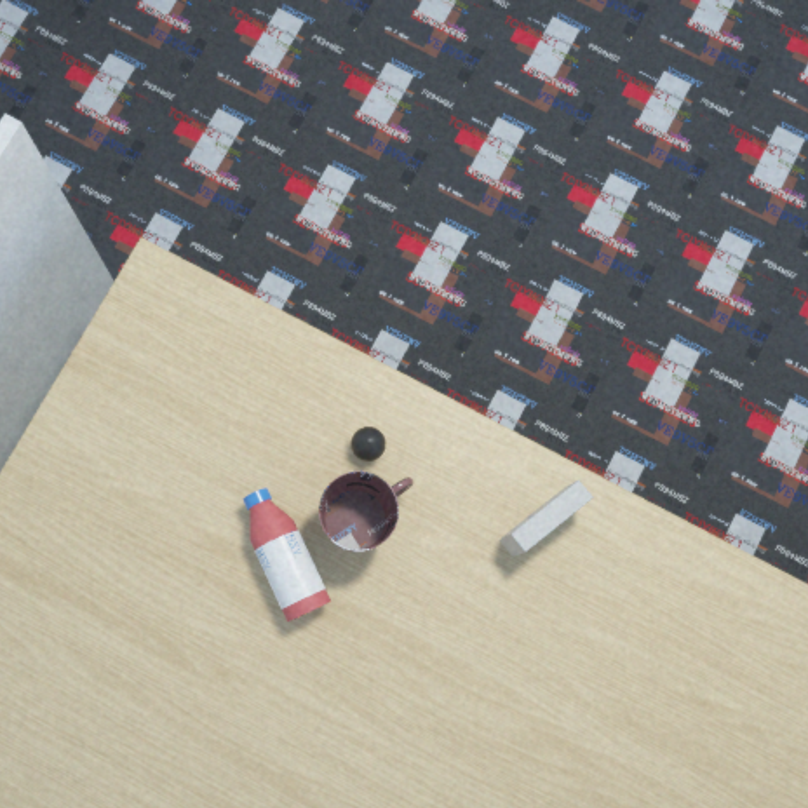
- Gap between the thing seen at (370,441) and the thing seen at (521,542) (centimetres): 16.2
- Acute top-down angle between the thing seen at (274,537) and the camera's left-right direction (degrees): 64
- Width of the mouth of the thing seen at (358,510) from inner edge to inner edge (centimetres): 8.1
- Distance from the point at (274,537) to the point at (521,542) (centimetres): 26.3
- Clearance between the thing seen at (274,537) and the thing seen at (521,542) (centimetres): 20.2
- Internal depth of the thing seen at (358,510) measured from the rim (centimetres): 8.6
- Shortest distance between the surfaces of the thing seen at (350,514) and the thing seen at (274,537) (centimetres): 2.6
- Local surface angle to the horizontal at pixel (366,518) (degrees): 0
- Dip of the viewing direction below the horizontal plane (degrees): 76
